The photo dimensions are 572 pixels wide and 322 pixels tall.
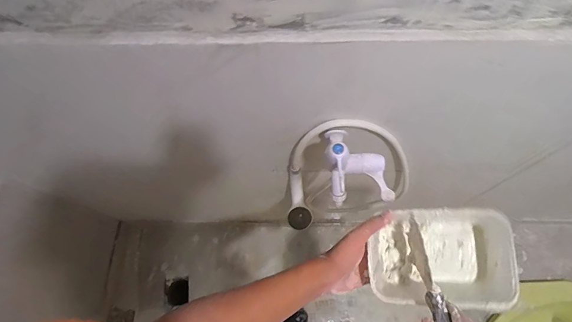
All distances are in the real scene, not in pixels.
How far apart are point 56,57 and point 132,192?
29.85 inches

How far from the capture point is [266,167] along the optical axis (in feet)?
2.635

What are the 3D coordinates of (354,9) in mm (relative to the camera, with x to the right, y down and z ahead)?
(79, -175, 386)

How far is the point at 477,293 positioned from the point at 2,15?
72.5cm

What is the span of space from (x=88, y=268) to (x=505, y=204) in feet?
5.136

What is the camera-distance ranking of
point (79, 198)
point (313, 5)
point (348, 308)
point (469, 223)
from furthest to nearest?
point (348, 308), point (79, 198), point (469, 223), point (313, 5)

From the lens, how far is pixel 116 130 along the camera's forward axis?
0.934 m

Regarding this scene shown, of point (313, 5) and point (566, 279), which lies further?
point (566, 279)

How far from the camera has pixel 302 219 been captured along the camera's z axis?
888 millimetres

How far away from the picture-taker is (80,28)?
0.425 meters

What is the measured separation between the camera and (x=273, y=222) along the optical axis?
1392 millimetres

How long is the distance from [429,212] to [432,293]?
0.103 metres

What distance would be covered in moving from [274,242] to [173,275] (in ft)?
1.404

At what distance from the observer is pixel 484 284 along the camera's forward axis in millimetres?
462

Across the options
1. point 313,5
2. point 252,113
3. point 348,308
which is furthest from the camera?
point 348,308

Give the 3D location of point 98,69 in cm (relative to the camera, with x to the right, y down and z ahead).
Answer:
(-33.7, -16.5, 60.7)

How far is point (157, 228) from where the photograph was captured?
1356 millimetres

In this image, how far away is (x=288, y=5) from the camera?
1.260 ft

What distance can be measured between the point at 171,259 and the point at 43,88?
0.882m

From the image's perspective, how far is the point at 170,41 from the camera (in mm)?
431

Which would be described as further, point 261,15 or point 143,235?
point 143,235

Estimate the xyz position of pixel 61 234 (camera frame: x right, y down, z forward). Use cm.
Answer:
(-78.0, 25.5, 118.0)
